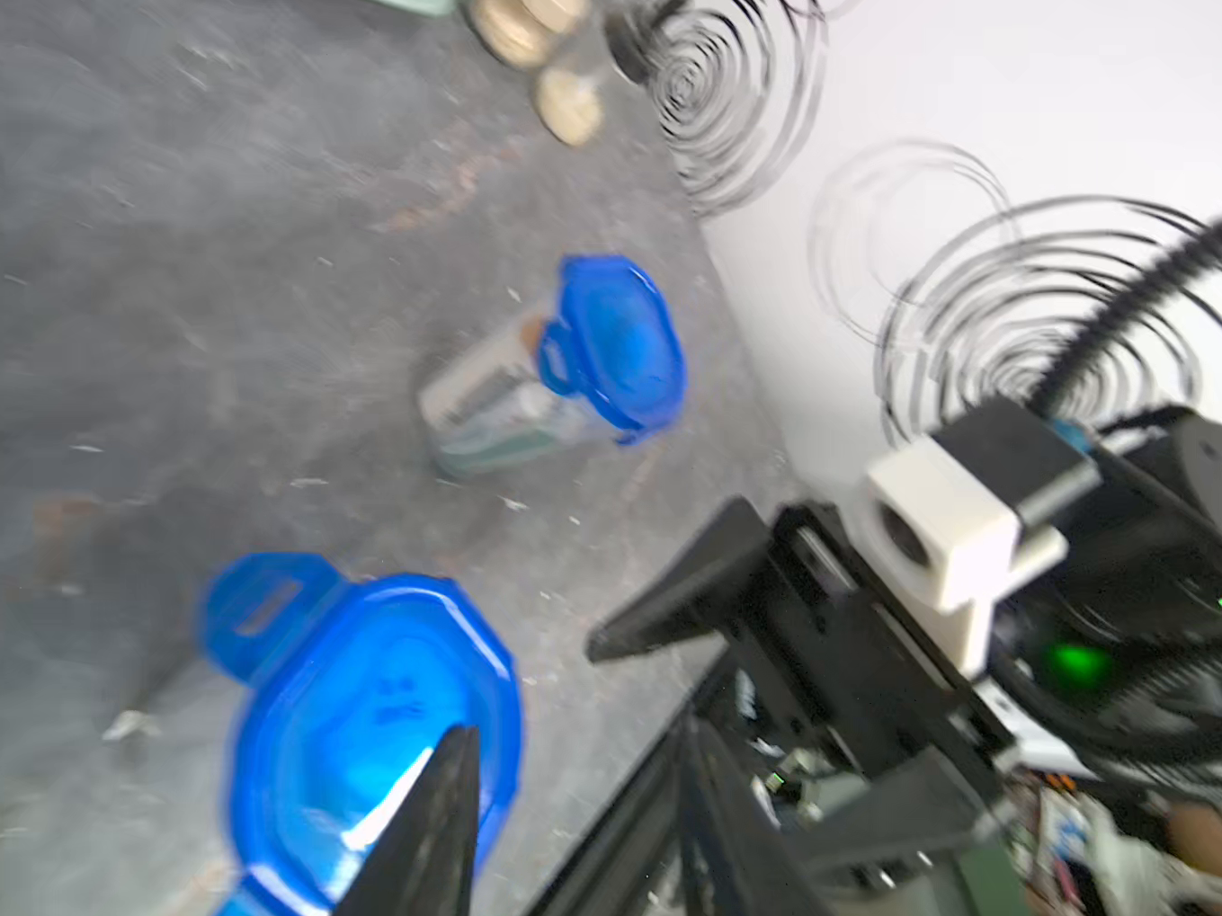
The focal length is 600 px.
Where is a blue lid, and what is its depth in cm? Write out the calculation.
Pixel: (612, 351)
Opposite edges: (613, 255), (613, 423)
Span in pixels = 423 - 255 = 168 px
Physical span ~ 8.1 cm
Depth = focal length * physical span / span in pixels = 600 * 8.1 / 168 = 28.9 cm
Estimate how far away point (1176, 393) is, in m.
0.532
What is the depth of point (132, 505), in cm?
25.7
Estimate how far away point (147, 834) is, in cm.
23.2
